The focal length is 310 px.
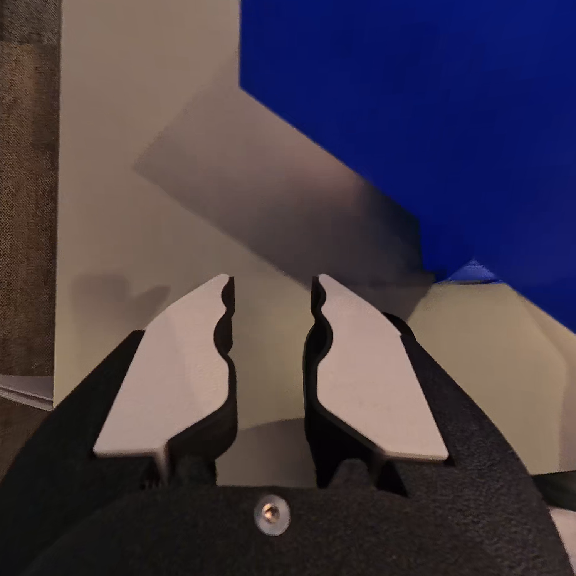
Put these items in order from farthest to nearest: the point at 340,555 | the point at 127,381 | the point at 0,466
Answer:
1. the point at 0,466
2. the point at 127,381
3. the point at 340,555

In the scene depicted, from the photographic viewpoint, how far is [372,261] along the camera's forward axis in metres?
0.366

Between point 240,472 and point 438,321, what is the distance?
276mm

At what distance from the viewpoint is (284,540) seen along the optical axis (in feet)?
0.149

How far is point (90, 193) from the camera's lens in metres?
0.323

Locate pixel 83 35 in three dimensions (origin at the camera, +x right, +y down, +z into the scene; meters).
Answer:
(-0.228, -0.279, 0.344)

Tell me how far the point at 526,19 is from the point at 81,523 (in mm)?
145

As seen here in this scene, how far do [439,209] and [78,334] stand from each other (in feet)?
1.091

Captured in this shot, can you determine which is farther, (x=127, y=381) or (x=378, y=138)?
(x=378, y=138)

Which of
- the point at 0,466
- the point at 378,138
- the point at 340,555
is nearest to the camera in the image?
the point at 340,555

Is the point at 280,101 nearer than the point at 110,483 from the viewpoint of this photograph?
No

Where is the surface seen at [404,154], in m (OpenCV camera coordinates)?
(0.051, -0.059, 0.142)

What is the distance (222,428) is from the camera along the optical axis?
0.228 feet

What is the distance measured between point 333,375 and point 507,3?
0.341 ft

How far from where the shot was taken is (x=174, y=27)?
36.3 cm

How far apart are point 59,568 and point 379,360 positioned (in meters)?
0.075

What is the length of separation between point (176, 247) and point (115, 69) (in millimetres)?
213

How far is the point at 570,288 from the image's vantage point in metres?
0.151

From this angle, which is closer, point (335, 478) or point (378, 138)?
point (335, 478)

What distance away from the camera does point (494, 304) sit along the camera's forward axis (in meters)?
0.384

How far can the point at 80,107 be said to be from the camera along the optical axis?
13.12 inches

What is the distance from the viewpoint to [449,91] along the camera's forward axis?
10.9 centimetres

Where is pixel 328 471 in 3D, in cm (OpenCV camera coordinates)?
(4.0, 18.4, 30.7)
